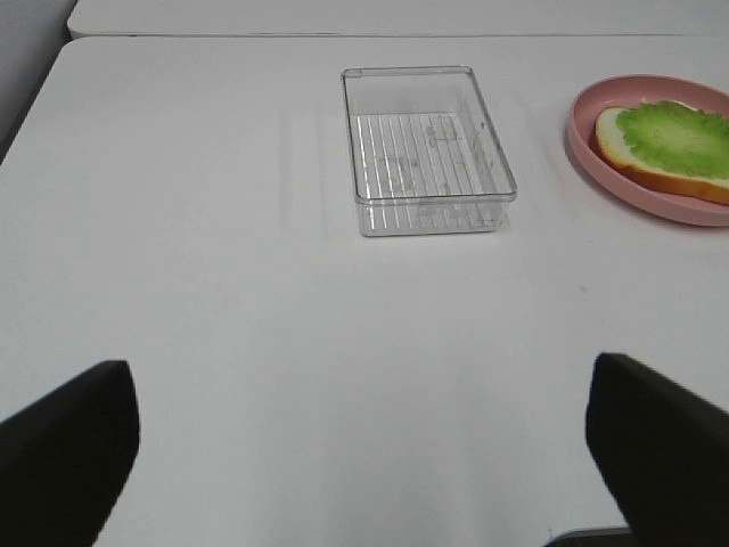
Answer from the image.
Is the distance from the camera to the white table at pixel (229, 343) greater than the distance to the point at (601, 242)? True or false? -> false
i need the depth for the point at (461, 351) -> 41.0 centimetres
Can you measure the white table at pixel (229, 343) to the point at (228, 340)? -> 0.3 centimetres
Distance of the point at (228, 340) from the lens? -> 41.0 centimetres
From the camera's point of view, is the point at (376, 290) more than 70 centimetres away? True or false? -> false
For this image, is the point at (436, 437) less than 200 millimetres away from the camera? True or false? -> false
